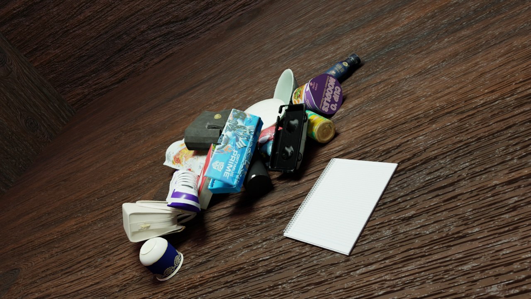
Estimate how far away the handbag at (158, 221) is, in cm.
109.0
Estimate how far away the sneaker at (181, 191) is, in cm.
106.1
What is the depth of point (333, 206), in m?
0.849
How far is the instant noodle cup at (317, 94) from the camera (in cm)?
118.0
